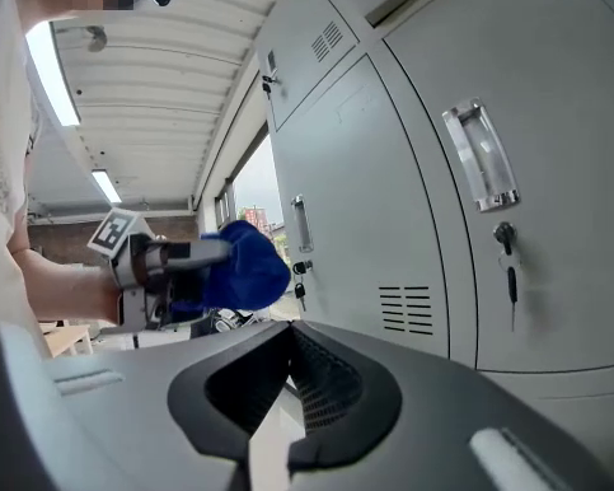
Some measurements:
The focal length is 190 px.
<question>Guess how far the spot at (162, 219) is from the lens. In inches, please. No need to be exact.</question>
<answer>About 148in</answer>
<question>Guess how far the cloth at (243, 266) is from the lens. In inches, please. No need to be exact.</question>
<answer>About 8in</answer>
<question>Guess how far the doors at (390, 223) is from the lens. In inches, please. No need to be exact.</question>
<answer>About 9in</answer>
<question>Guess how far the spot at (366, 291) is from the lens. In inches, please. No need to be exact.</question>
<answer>About 11in</answer>
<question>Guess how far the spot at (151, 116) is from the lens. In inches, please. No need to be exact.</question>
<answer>About 60in</answer>
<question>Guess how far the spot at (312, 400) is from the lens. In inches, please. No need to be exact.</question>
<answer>About 3in</answer>
